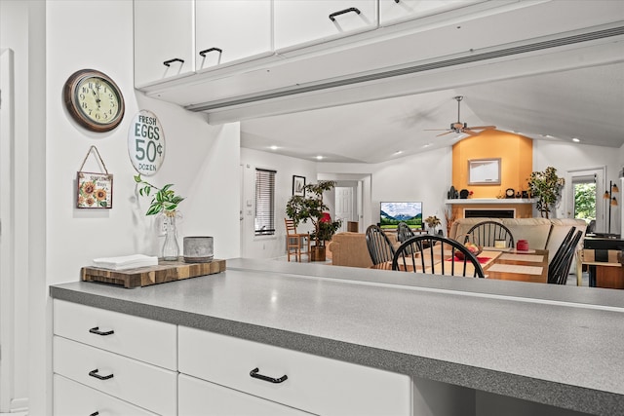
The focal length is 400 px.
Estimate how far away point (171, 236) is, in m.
1.798
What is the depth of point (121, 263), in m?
1.558
